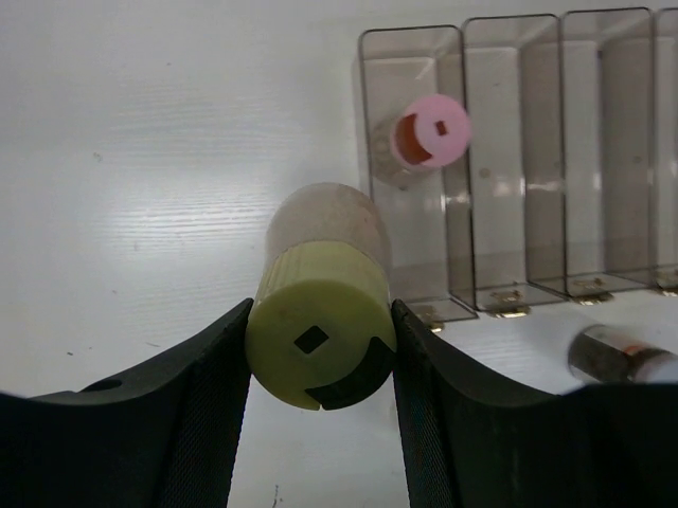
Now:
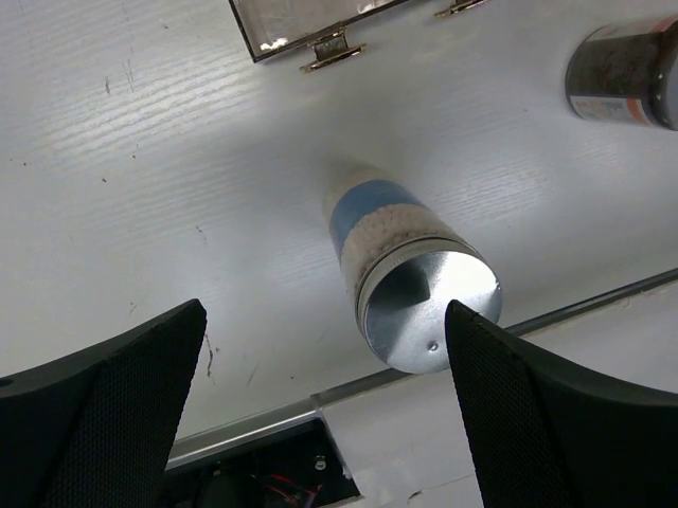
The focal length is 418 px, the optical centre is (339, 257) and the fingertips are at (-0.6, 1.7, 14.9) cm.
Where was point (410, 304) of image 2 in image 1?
out of view
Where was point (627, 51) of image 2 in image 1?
[609, 356]
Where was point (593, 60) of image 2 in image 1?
[588, 352]
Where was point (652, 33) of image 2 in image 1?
[623, 351]
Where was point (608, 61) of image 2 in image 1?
[597, 358]
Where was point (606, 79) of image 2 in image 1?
[595, 367]
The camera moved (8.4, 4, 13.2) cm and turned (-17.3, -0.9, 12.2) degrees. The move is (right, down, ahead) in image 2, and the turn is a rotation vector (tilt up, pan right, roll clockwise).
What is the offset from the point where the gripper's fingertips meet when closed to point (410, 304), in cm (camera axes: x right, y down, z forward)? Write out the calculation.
Same point in image 1: out of view, so can't triangulate
Estimated depth ≈ 16.0 cm
Right of the camera = (x - centre x) * depth / focal length = (410 - 339) * 16.0 / 418 = 2.7 cm
Down from the camera = (y - centre y) * depth / focal length = (304 - 257) * 16.0 / 418 = 1.8 cm
From the fingertips = (right, down, depth) - fingertips = (2.7, 1.8, 16.0) - (-0.6, 1.7, 14.9) = (3.3, 0.1, 1.1) cm
Between the fingers? maybe
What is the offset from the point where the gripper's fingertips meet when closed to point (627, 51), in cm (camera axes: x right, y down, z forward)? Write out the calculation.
Same point in image 1: (609, 356)
Lens distortion: small
With the camera's turn undone = (609, 356) rotated by (17.3, 0.9, -12.2) degrees = (619, 169)
Parallax in y = 169 - 51 = 118 px
Pixels from centre = 169 - 257 = -88 px
Depth = (focal length * move down - pixels from centre * move ahead) / parallax = (418 * 4 - (-88) * 13.2) / 118 = (1672 - (-1161.6)) / 118 = 2833.6 / 118 = 24.0 cm
Right of the camera ≈ 16.8 cm
Down from the camera ≈ -12.1 cm
From the fingertips = (right, down, depth) - fingertips = (16.8, -12.1, 24.0) - (-0.6, 1.7, 14.9) = (17.4, -13.8, 9.1) cm
Between the fingers? no
